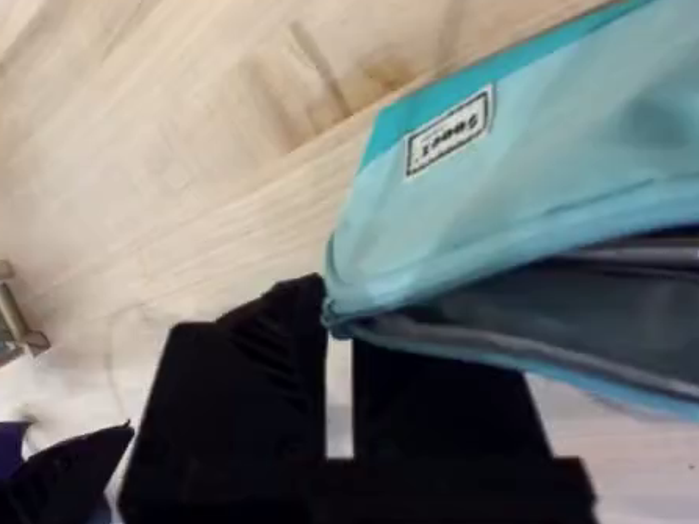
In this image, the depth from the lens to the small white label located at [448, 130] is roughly 20 cm.
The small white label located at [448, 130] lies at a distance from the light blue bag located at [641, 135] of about 7 cm.
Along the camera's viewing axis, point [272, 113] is 26 cm out.
